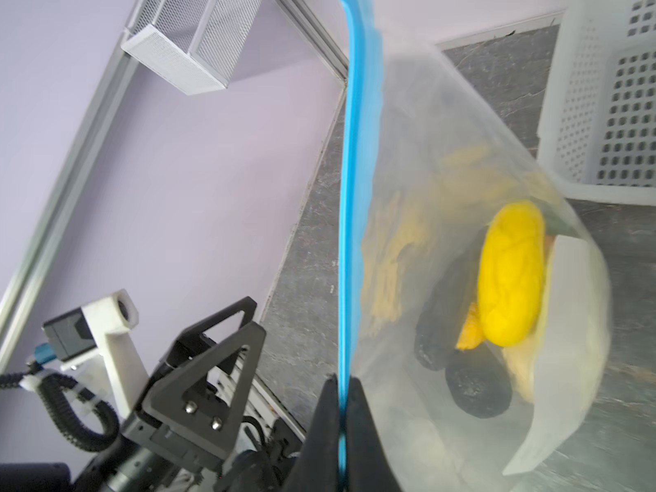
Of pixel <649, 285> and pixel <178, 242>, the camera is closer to pixel <649, 285>.
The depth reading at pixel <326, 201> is 0.612 m.
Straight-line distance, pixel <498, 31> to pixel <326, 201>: 0.415 m.
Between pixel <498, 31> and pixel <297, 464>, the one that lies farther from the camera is pixel <498, 31>.
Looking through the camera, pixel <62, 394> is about 0.207 m away.
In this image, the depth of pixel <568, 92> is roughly 0.272 m.
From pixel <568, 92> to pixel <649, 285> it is 0.202 m.
